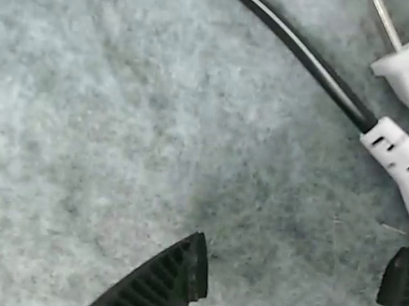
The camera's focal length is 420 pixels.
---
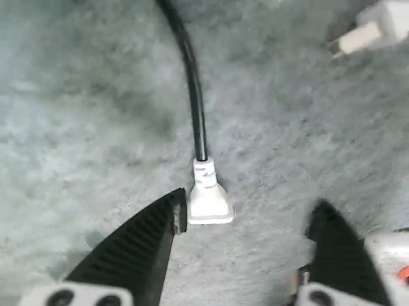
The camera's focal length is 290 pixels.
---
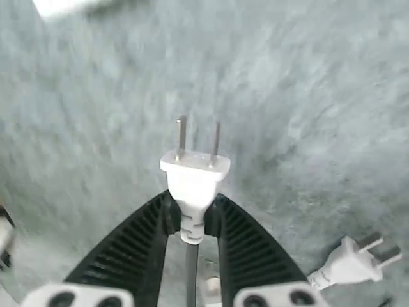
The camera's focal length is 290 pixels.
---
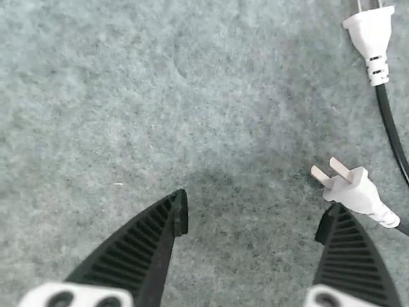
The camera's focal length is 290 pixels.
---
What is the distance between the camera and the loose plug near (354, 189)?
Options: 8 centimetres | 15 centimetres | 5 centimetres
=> 15 centimetres
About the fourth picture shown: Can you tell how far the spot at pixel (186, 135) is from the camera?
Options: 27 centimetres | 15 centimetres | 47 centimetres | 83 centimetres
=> 15 centimetres
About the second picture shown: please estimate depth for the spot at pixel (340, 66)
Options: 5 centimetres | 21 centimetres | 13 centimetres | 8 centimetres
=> 13 centimetres
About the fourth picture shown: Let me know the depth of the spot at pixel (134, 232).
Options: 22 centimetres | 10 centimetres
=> 10 centimetres
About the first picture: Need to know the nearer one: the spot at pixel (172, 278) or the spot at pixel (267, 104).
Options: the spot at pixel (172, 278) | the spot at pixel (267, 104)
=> the spot at pixel (172, 278)
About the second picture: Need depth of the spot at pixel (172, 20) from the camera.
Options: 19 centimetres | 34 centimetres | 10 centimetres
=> 10 centimetres
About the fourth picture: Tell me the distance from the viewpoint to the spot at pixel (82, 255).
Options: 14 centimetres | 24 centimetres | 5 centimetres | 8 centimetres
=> 14 centimetres
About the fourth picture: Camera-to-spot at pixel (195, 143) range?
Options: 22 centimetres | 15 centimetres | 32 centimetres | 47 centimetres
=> 15 centimetres
